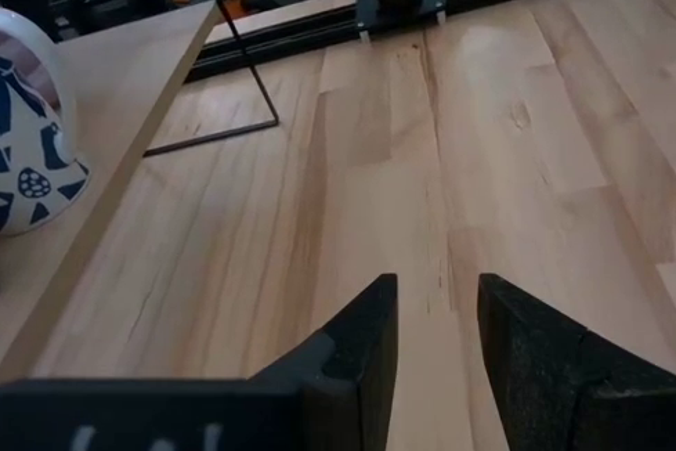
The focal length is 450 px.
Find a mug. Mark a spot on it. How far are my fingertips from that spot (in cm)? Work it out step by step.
Where the fingertips would meet: pixel (445, 298), depth ≈ 11.0 cm
Mug: pixel (24, 176), depth ≈ 23.2 cm
Ahead = object depth − fingertip depth = 23.2 − 11.0 = 12.2 cm
Right of the fingertips ≈ -21.0 cm
Down from the fingertips ≈ -4.2 cm
Total distance = √(ahead² + right² + down²) = √(12.2² + (-21.0)² + (-4.2)²) = 24.6 cm
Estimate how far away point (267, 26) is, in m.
0.682
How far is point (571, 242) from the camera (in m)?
0.332
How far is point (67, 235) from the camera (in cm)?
24.1
